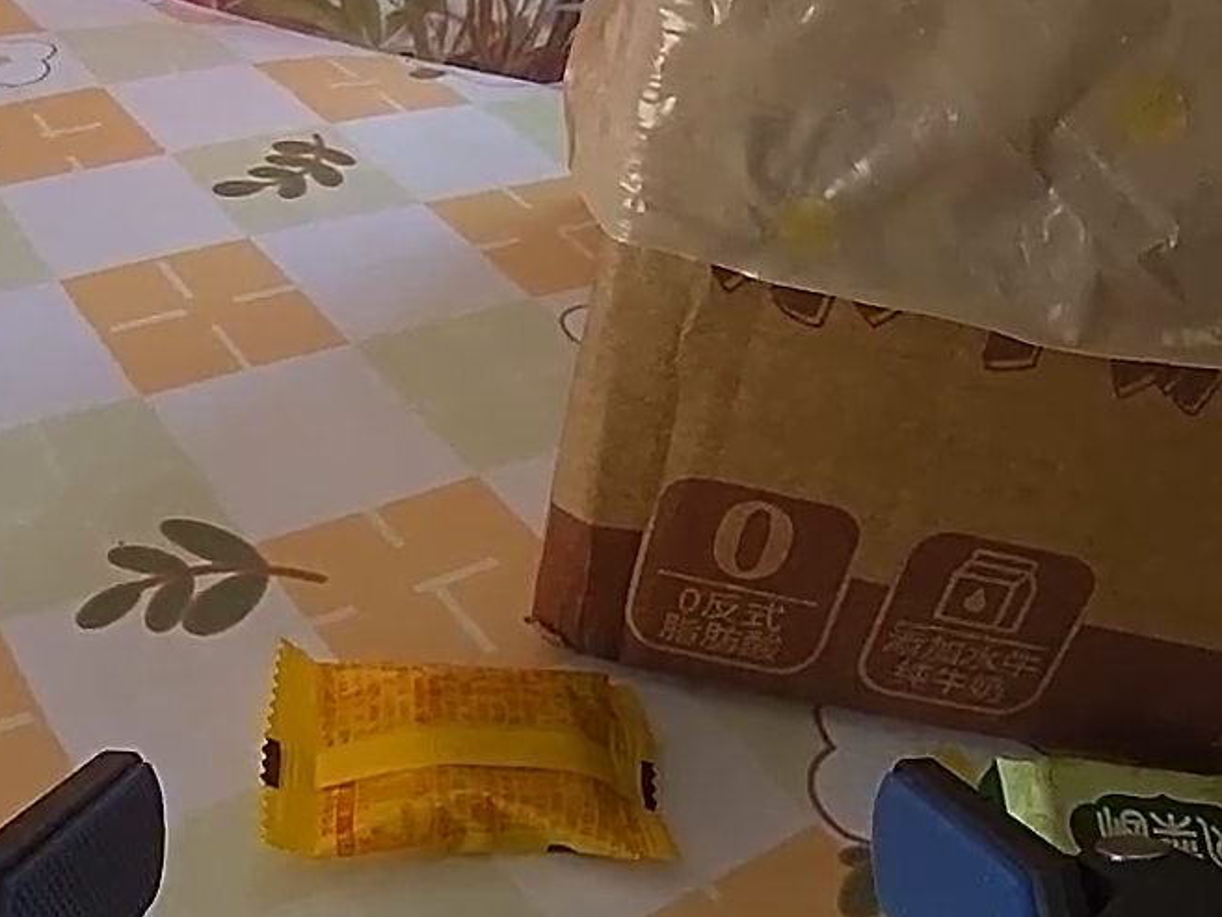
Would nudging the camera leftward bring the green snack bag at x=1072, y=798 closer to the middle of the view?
No

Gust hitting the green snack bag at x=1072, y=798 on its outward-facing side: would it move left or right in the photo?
Left

